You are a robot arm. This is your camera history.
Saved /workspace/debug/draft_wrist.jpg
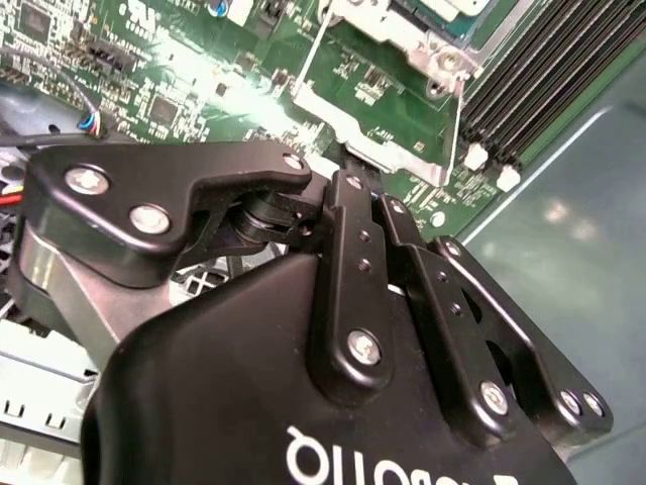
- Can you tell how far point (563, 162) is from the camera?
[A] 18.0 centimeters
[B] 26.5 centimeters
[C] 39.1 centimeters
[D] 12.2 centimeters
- A
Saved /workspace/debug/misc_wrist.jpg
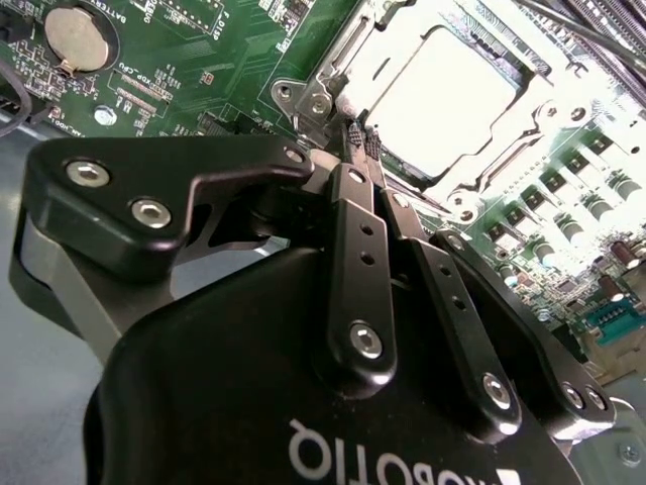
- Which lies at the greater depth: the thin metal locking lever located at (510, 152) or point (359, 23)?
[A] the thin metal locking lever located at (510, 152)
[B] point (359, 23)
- A
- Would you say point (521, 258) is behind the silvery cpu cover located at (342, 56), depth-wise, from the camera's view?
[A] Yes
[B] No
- A
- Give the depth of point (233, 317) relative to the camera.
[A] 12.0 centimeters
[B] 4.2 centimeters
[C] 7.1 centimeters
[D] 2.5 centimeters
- C
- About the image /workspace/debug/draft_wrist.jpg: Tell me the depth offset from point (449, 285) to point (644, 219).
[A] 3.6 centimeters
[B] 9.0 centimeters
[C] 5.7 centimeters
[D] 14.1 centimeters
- A
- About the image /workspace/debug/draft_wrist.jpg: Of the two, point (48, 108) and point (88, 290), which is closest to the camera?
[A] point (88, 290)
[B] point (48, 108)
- A
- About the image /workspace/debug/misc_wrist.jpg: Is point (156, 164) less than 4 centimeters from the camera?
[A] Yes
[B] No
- B
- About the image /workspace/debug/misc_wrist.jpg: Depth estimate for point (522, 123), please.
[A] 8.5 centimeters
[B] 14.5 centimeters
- B
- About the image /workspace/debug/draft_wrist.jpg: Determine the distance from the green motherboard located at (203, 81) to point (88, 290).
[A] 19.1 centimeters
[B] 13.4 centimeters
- B
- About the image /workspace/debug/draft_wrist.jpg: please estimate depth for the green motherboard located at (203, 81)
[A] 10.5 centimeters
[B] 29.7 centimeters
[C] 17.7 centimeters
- C
